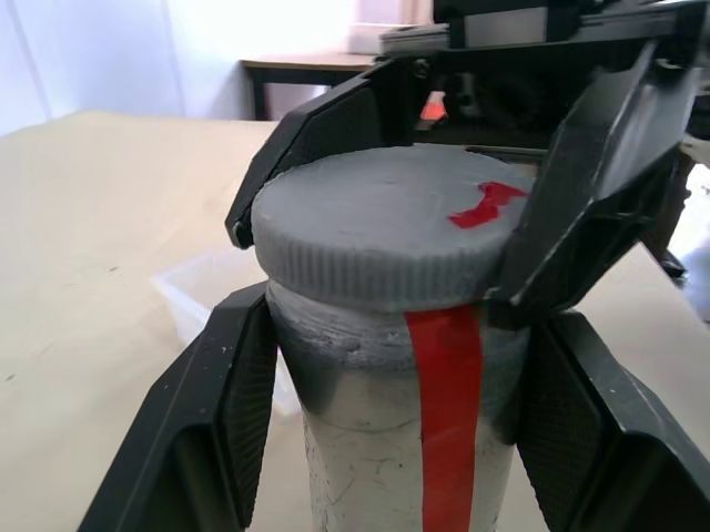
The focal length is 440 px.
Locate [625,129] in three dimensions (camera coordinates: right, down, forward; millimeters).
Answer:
(44, -22, 69)

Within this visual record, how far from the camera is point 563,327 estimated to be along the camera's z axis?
2.85 inches

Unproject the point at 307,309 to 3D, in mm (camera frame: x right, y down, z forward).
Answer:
(-7, 7, 68)

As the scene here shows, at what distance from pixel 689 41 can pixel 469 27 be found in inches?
1.92

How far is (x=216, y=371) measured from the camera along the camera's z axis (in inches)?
2.63

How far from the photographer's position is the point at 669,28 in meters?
0.087

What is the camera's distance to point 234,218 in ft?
0.286

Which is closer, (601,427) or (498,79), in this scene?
(601,427)

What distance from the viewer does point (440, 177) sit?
83mm

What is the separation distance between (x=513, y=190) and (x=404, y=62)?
0.067m

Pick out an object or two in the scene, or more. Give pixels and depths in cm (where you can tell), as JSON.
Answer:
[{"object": "clear box", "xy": [205, 293]}, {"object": "jar", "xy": [366, 454], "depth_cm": 7.6}]

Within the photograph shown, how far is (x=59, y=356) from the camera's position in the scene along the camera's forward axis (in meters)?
0.266

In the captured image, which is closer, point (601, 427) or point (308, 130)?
point (601, 427)

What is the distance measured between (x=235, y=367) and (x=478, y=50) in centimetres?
9.7

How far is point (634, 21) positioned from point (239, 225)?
3.69 inches

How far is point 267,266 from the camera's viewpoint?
7.0 centimetres

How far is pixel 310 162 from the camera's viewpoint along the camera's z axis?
95 mm
